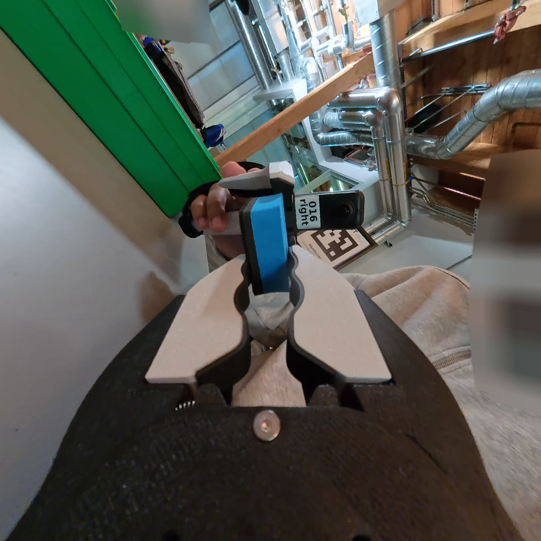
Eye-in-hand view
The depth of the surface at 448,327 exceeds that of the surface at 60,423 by 8.9 inches.
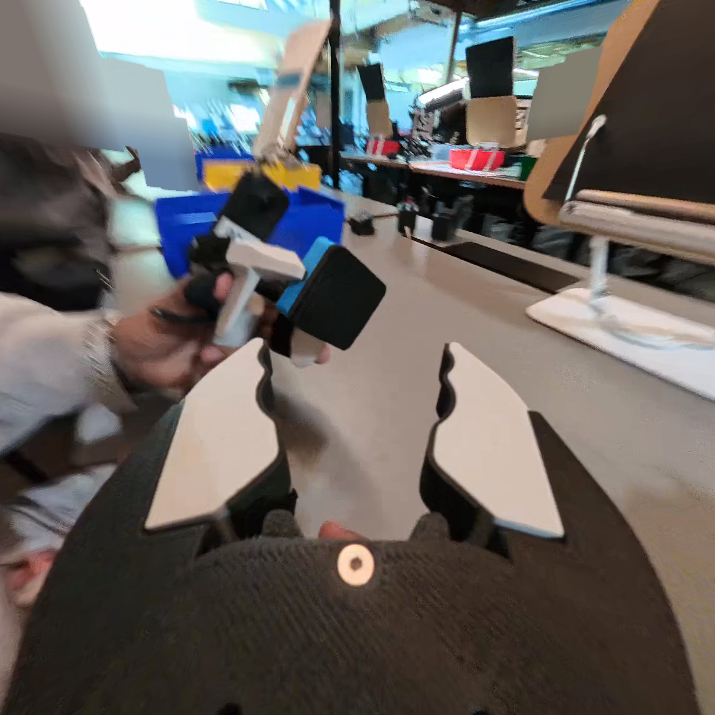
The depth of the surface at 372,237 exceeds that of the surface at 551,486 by 25.1 inches.
